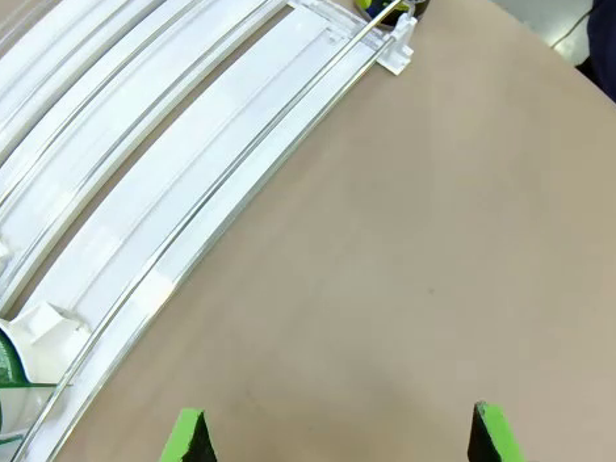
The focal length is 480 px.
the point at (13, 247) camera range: 9.6 in
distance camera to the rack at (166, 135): 10.6 in
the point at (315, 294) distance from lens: 10.1 in
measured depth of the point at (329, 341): 9.9 in
